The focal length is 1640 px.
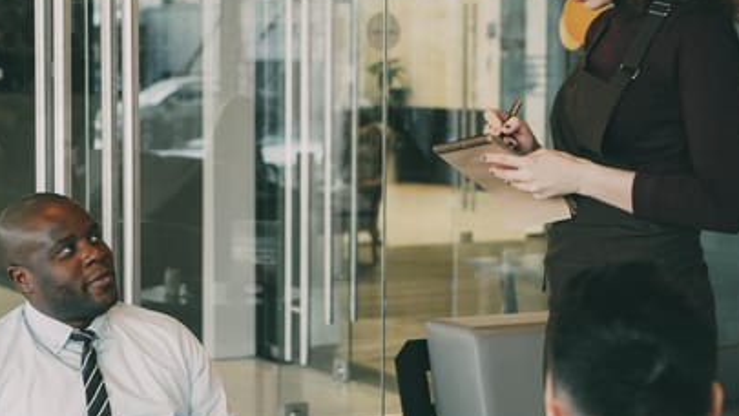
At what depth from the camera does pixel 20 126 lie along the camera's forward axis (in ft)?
16.9

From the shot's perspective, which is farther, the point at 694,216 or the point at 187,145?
the point at 187,145

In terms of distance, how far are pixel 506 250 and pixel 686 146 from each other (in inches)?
149

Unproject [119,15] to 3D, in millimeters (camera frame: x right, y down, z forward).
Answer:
(-796, -613, 5213)

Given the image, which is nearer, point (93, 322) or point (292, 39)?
point (93, 322)

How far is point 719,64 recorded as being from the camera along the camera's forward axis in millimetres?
3222

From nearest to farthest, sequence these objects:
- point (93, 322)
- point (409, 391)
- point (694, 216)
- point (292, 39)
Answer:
point (694, 216), point (93, 322), point (409, 391), point (292, 39)

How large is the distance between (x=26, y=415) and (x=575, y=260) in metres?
1.27

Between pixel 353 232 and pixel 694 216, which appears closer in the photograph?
pixel 694 216

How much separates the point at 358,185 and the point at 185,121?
1.00m

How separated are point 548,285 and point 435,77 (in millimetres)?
3407

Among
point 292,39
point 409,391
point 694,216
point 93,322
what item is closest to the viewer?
point 694,216

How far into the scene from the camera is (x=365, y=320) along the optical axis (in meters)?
6.70

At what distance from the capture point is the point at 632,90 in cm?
325

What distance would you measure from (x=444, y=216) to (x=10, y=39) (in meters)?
2.37

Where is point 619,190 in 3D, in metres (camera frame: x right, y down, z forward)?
(0.48, -0.03, 3.21)

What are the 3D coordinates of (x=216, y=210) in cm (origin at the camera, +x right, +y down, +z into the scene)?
(-57, 1, 604)

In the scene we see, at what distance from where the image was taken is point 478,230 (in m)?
7.02

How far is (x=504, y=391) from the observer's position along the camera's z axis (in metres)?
5.01

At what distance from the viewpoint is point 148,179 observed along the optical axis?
5.68m

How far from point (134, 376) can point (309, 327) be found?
2.74 m

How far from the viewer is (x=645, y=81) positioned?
3.25 metres

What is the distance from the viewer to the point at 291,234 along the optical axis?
634 cm
